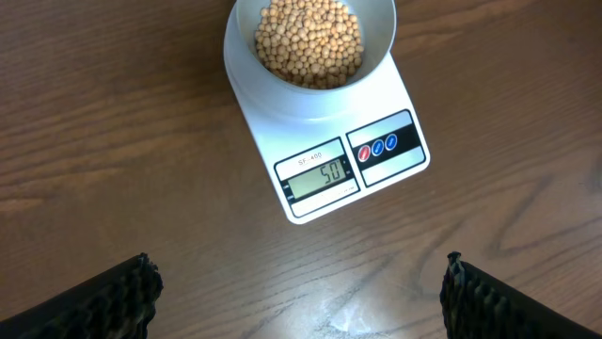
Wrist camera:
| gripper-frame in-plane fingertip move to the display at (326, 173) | 22 millimeters right, 57 millimeters down |
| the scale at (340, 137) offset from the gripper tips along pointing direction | 199 millimeters |
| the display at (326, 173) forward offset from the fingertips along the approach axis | 184 millimeters |
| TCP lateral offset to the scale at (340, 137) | 34 millimeters right |
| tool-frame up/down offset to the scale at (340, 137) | 27 millimeters down |
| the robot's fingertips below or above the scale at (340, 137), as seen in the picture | below |
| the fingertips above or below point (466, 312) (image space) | above |
